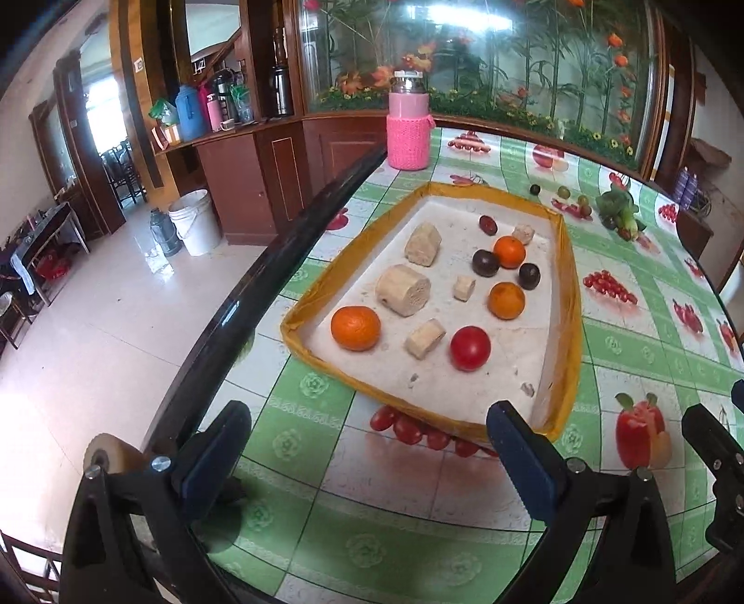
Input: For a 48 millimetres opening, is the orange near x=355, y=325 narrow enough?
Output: yes
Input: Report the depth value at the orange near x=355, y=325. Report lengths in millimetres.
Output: 191
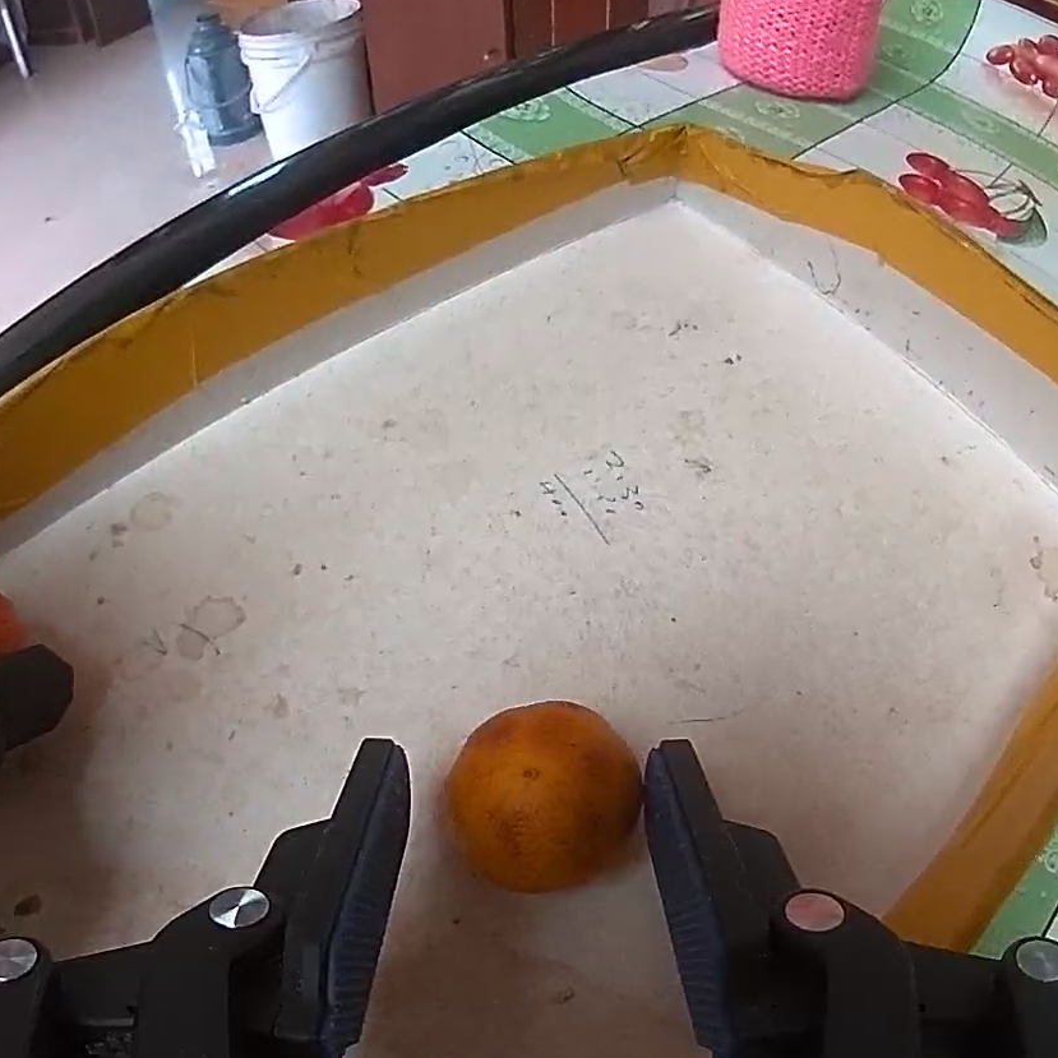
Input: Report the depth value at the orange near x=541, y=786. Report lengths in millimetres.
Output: 104
